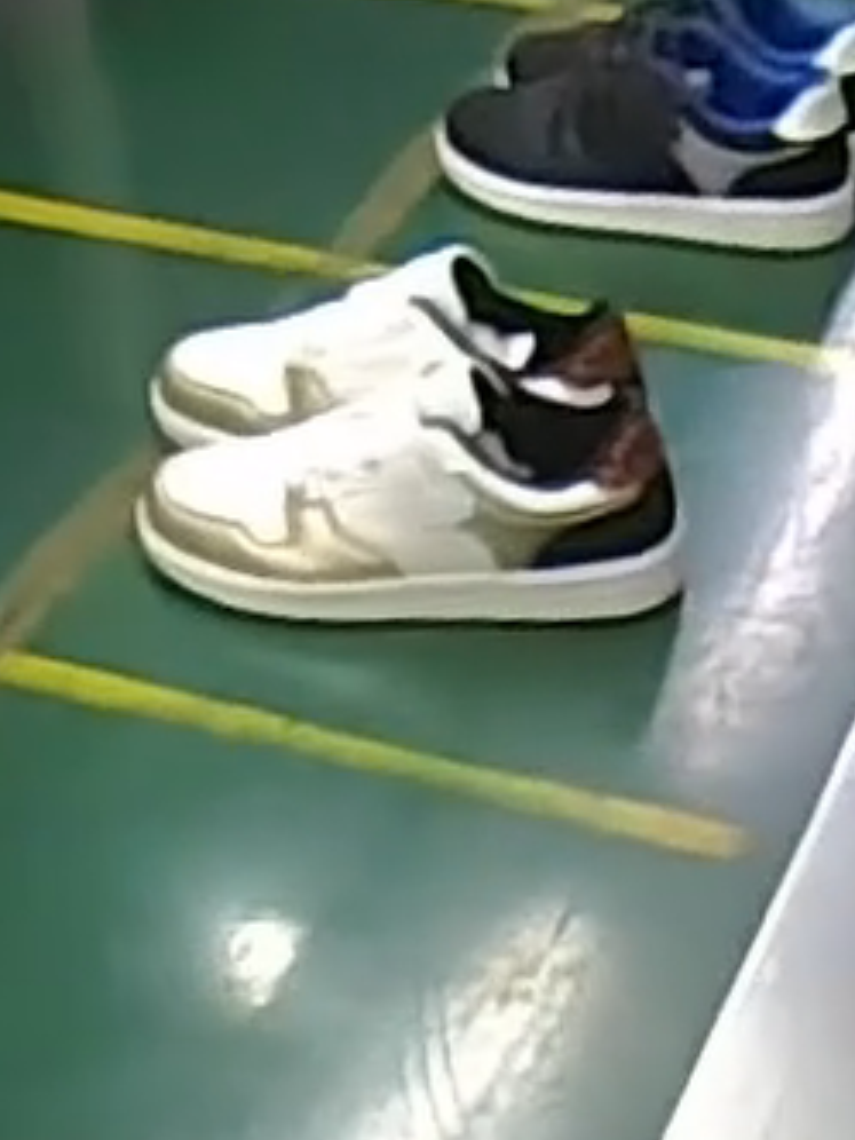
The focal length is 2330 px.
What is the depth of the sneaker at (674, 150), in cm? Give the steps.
Edges: (435, 129), (854, 186)
Actual size parallel to the image plane ≈ 23.6 cm
Apparent size = √((854 − 435)² + (186 − 129)²) = 423 px
Distance from the camera = focal length × actual size ÷ apparent size = 2330 × 23.6 ÷ 423 = 130.0 cm
